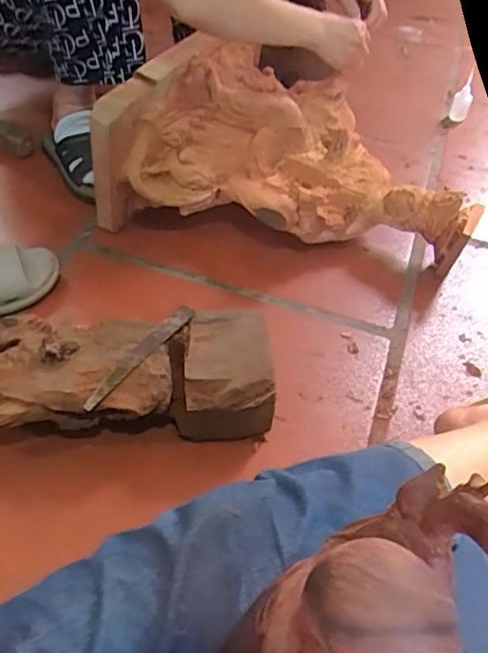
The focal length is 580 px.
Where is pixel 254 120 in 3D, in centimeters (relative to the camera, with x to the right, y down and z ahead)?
(1.6, -30.5, 86.0)

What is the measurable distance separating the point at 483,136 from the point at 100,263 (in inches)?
30.73

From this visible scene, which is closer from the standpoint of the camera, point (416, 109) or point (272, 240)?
point (272, 240)

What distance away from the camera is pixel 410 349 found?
80.1 cm

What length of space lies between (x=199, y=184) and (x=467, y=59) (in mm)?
918

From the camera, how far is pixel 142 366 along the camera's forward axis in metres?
0.65

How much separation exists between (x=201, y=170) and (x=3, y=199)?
0.36 metres

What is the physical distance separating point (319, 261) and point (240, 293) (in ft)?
0.47

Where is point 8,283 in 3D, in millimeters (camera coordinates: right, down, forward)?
(-321, -58, 783)

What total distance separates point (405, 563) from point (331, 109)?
857mm

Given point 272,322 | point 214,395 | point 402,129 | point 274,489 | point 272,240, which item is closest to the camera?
point 274,489

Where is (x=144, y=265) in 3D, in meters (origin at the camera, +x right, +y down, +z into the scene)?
(-0.155, -0.094, 0.894)

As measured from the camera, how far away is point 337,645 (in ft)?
0.63

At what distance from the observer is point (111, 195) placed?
86.9 cm

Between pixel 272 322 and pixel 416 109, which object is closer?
pixel 272 322

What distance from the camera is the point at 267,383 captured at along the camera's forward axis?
63.8 centimetres

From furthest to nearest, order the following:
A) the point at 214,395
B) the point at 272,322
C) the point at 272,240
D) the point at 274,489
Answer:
the point at 272,240, the point at 272,322, the point at 214,395, the point at 274,489

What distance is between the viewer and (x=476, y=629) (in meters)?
0.42

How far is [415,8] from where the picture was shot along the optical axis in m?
1.56

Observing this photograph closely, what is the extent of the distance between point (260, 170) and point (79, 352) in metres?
0.40

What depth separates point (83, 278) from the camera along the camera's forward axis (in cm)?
89.1

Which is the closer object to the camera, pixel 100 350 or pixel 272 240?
pixel 100 350

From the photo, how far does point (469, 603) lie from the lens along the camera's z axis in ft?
1.42
